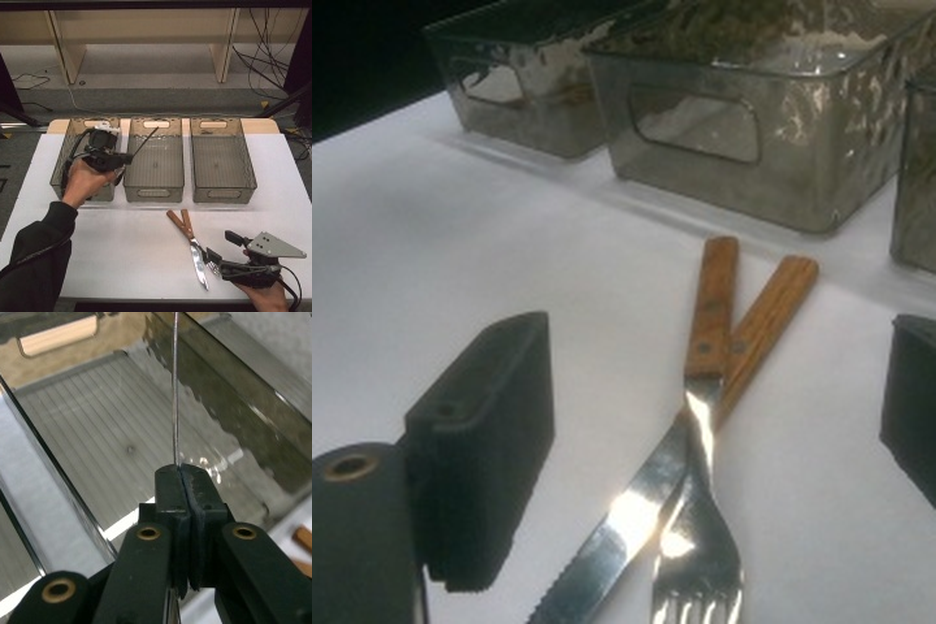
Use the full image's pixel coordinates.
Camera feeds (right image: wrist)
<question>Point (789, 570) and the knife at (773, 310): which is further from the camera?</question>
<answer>That would be the knife at (773, 310).</answer>
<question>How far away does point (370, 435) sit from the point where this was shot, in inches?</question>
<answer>Close to 8.8 inches.</answer>
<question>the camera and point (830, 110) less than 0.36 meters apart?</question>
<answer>Yes</answer>
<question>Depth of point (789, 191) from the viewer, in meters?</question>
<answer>Approximately 0.255 meters.</answer>
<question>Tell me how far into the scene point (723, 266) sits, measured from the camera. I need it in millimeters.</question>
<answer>It's roughly 238 millimeters from the lens.</answer>
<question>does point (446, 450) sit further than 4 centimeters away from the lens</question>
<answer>Yes</answer>
